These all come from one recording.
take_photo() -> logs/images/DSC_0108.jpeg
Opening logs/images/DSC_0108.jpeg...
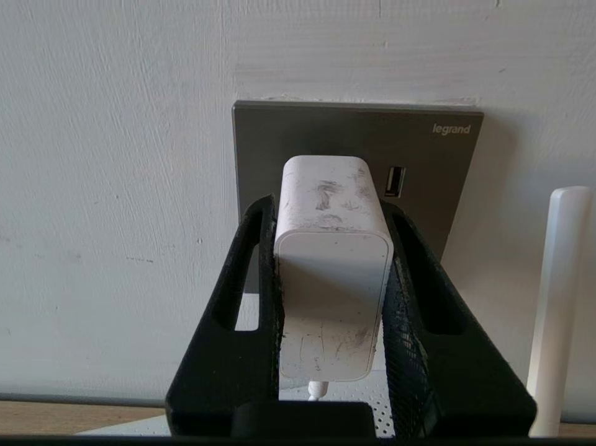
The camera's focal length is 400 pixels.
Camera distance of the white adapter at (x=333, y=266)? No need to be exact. roughly 0.10 m
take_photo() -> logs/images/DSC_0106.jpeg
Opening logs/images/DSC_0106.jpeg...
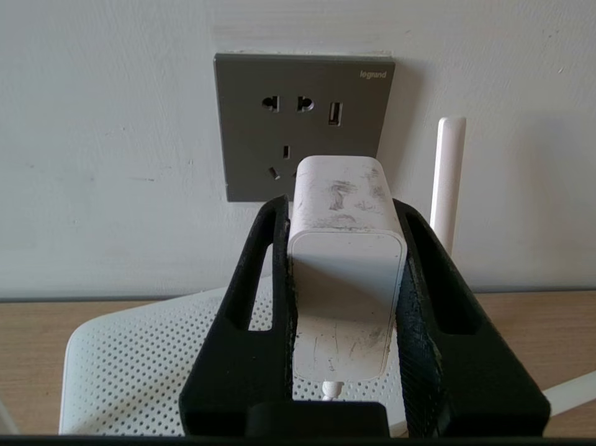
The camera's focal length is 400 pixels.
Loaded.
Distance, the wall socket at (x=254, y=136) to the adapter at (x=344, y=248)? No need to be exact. roughly 0.14 m
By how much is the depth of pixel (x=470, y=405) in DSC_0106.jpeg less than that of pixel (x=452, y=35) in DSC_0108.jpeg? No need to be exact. 0.07 m
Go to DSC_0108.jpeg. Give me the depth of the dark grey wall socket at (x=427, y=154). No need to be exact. roughly 0.15 m
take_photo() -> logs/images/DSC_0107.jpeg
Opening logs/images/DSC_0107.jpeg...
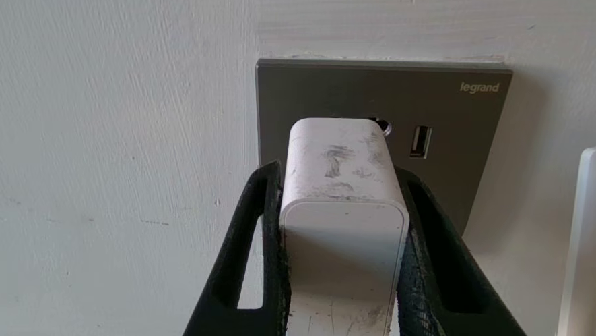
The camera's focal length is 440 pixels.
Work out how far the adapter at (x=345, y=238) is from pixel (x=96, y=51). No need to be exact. roughly 0.12 m
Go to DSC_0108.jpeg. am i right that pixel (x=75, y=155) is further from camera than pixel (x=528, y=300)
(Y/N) N
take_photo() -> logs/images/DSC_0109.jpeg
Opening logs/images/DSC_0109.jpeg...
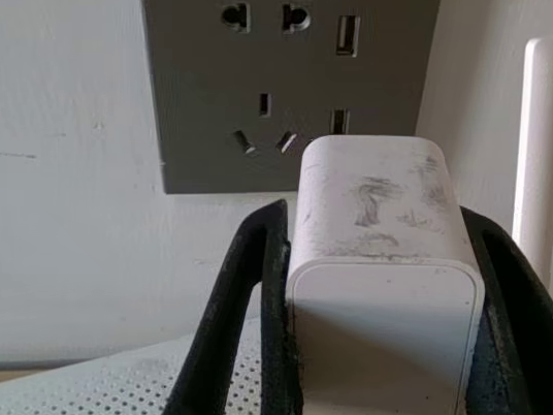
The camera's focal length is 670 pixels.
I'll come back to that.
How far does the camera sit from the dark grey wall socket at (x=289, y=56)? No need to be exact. roughly 0.21 m
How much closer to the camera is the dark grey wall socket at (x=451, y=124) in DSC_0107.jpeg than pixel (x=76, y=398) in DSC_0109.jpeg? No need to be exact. 0.12 m
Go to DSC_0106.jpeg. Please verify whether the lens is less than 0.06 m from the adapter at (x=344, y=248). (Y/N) N
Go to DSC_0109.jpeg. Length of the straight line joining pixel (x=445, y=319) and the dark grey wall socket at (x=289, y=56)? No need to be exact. roughly 0.13 m
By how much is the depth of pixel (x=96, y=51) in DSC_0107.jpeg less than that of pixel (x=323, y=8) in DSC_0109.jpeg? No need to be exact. 0.04 m
